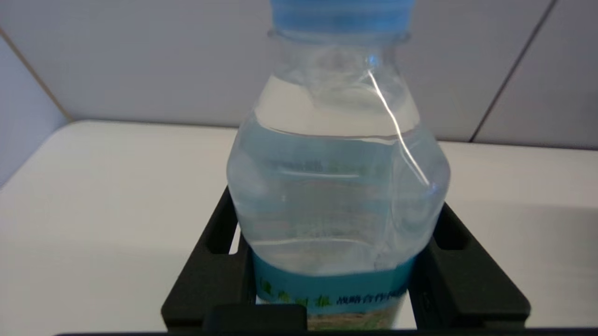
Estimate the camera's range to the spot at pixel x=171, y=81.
26.4 cm.
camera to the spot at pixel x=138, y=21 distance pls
22.5 cm.
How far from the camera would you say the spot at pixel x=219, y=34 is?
22.8 cm.
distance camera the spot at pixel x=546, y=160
28.1 cm.
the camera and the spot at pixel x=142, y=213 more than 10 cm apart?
Yes.
